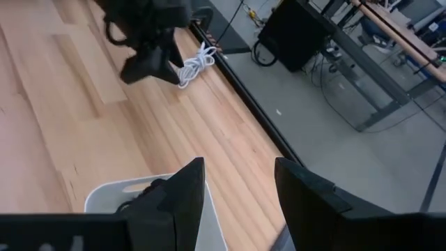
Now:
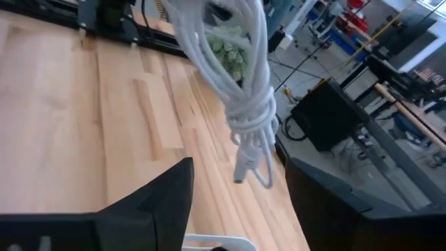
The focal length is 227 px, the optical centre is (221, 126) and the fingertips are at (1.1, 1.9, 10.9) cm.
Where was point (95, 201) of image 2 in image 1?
[41, 169]
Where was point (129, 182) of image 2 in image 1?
[75, 143]
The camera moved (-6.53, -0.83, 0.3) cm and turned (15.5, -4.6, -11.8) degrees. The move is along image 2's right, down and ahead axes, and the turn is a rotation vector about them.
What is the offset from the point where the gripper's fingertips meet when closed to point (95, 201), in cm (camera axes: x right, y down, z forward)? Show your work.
In image 1: (41, 169)
Lens distortion: small
Corrected for the turn = (41, 169) rotated by (-15.5, 4.6, 11.8) degrees = (47, 194)
Disparity in x = 47 - 95 = -48 px
Pixels from centre = 47 - 221 = -174 px
Depth = (focal length · move right - pixels from centre · move ahead) / disparity = (227 · (-6.53) - (-174) · 0.3) / (-48) = (-1482.31 - (-52.2)) / (-48) = -1430.11 / (-48) = 29.8 cm
Right of the camera ≈ -16.7 cm
Down from the camera ≈ 9.9 cm
From the fingertips = (right, down, depth) - fingertips = (-16.7, 9.9, 29.8) - (1.1, 1.9, 10.9) = (-17.8, 8.0, 18.9) cm
Is that point where the fingertips would close? no
